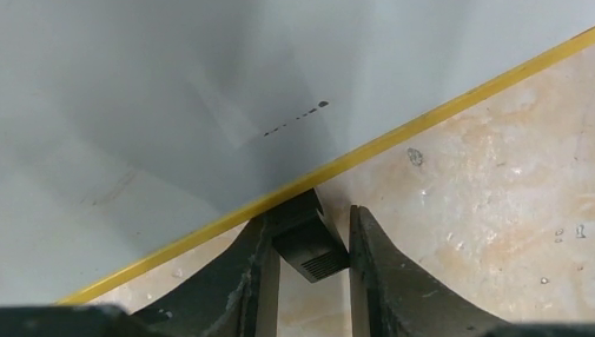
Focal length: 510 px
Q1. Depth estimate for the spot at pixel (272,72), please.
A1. 143 millimetres.

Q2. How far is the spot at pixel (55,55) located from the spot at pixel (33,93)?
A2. 13 millimetres.

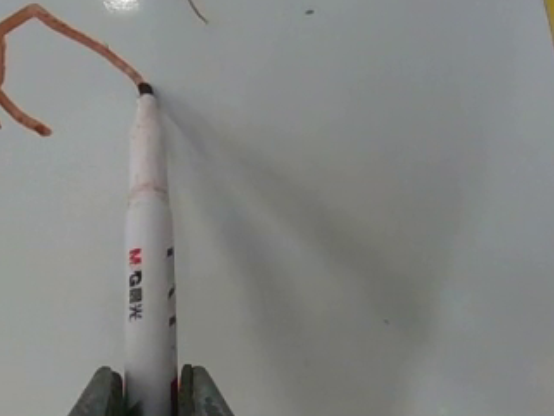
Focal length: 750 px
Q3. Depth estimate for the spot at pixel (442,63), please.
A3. 168 millimetres.

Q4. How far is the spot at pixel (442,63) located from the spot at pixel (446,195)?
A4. 31 millimetres.

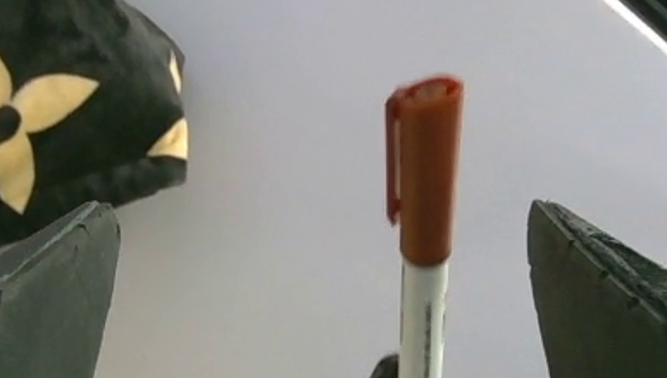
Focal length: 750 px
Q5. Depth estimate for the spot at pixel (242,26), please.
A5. 838 millimetres.

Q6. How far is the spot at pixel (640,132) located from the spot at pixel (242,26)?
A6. 465 millimetres.

